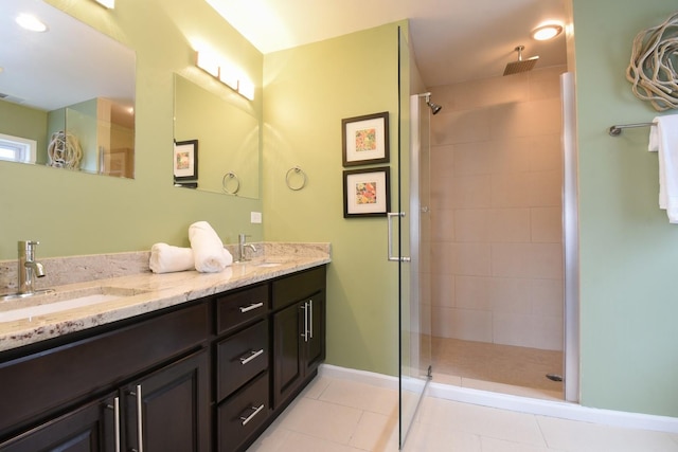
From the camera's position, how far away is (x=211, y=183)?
6.31 feet

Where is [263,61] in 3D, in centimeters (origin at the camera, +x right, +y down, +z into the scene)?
(-64, -139, 243)

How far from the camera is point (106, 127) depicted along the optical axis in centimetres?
133

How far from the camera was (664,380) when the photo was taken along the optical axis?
157 cm

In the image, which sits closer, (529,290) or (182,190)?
(182,190)

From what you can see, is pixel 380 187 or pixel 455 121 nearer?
pixel 380 187

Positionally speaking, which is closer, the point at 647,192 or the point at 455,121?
the point at 647,192

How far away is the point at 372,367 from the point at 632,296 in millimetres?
1615

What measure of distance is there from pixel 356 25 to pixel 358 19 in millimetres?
65

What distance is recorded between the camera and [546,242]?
263cm

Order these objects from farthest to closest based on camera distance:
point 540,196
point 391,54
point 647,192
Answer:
point 540,196, point 391,54, point 647,192

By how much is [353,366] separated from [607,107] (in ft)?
7.54

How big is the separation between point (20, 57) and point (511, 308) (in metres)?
3.58

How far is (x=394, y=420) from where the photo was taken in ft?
5.51

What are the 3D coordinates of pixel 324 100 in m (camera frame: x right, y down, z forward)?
(-0.11, -0.98, 2.23)

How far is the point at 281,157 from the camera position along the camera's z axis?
7.73 feet

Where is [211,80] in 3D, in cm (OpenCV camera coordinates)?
(-86, -98, 193)

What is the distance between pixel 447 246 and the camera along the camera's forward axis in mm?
2947

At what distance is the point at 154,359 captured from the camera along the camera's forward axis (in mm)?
917

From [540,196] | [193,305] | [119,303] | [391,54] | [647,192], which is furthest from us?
[540,196]

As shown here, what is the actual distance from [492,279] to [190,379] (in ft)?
8.78

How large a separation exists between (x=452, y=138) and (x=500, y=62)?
73 cm

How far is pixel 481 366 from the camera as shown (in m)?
2.28
